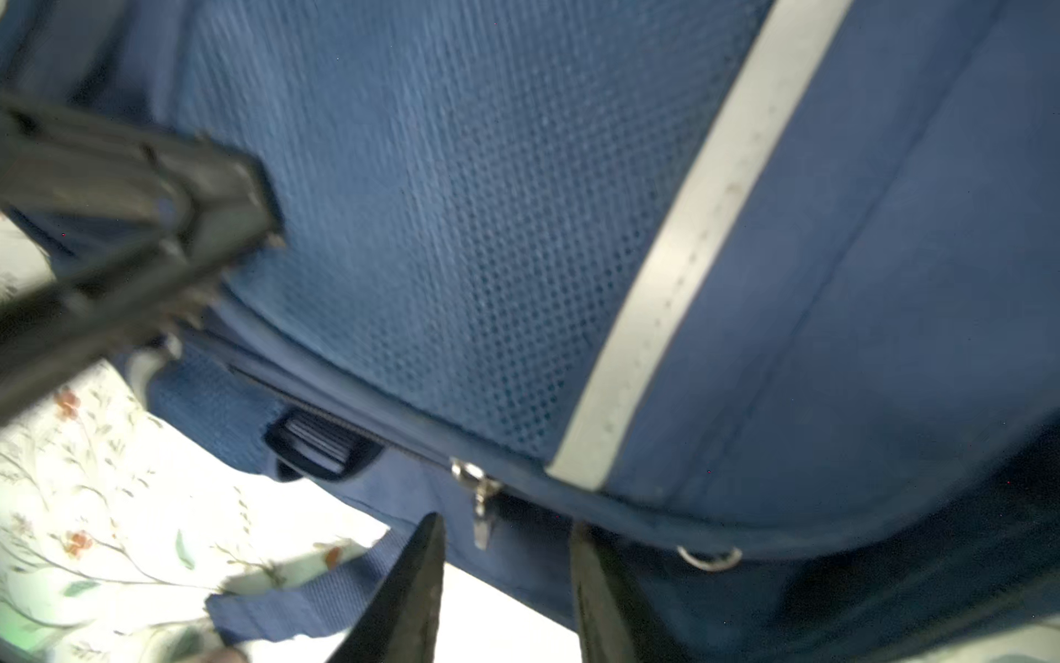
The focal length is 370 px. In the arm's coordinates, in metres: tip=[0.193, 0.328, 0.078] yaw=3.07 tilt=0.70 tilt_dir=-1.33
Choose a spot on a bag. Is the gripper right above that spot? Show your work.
Bag: pixel (660, 286)
Going straight down, the gripper lands at: (547, 479)
Offset right in the picture ≈ 0.036 m
Offset up in the picture ≈ 0.049 m
Picture right, in the arm's axes = (cos(yaw), sin(yaw)) = (cos(3.07), sin(3.07)) = (-0.997, 0.072)
Picture up, in the arm's axes = (-sin(yaw), cos(yaw)) = (-0.072, -0.997)
Move = offset right × picture right + offset up × picture up = 0.036 × (-0.997, 0.072) + 0.049 × (-0.072, -0.997) = (-0.039, -0.046) m
New position = tip + move = (0.193, 0.328) + (-0.039, -0.046) = (0.154, 0.282) m
Distance to move = √((-0.039)² + (-0.046)²) = 0.060 m
Lined up (within 0.02 m)? 0.060 ≥ 0.02, so no
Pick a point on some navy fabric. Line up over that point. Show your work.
Navy fabric: pixel (318, 609)
Going straight down, the gripper lands at: (547, 479)
Offset right in the picture ≈ -0.103 m
Offset up in the picture ≈ -0.056 m
Picture right, in the arm's axes = (cos(yaw), sin(yaw)) = (cos(3.07), sin(3.07)) = (-0.997, 0.072)
Picture up, in the arm's axes = (-sin(yaw), cos(yaw)) = (-0.072, -0.997)
Move = offset right × picture right + offset up × picture up = -0.103 × (-0.997, 0.072) + (-0.056) × (-0.072, -0.997) = (0.107, 0.048) m
New position = tip + move = (0.193, 0.328) + (0.107, 0.048) = (0.300, 0.376) m
Distance to move = √(0.107² + 0.048²) = 0.117 m
Lined up to begin with (within 0.02 m)? 0.117 ≥ 0.02, so no
